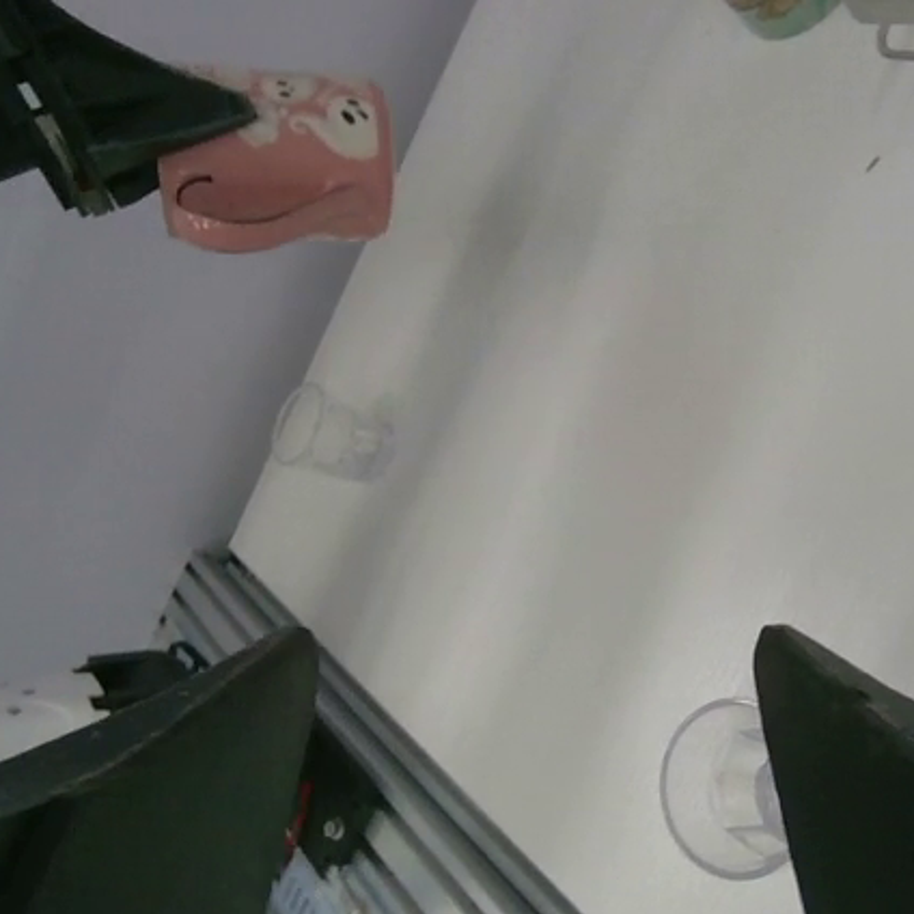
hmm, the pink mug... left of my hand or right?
Left.

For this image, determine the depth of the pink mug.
43.5 centimetres.

